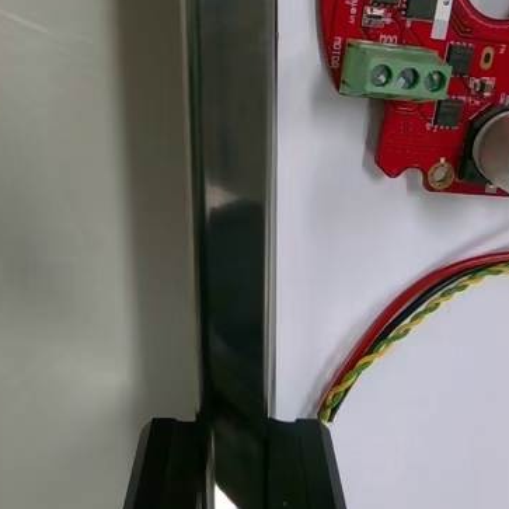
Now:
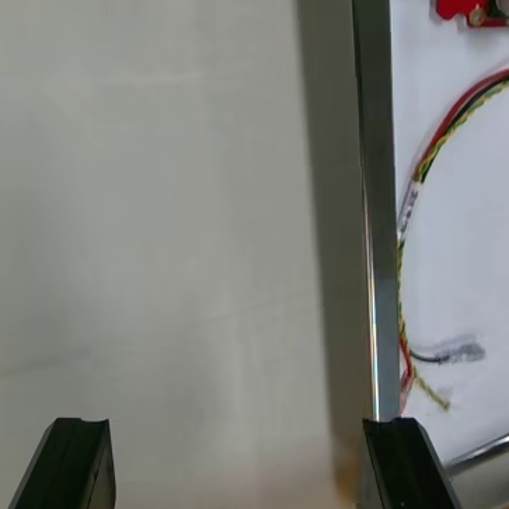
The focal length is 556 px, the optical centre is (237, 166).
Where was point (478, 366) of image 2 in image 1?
out of view
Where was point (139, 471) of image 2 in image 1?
out of view
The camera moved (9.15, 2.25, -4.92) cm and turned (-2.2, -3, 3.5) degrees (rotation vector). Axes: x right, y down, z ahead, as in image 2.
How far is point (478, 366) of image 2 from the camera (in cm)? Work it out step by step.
In image 1: out of view, so can't triangulate
Depth ≈ 26.3 cm
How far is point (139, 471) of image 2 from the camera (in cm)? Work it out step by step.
In image 1: out of view, so can't triangulate
Depth ≈ 22.4 cm
